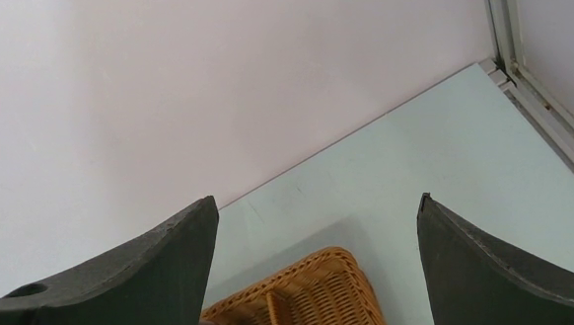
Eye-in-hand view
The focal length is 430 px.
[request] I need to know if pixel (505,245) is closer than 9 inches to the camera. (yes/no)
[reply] Yes
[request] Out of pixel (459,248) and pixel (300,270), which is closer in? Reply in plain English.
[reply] Pretty sure it's pixel (459,248).
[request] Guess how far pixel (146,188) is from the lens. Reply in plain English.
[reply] About 27.0 inches.
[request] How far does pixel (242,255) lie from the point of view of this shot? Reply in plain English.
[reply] Around 27.1 inches.
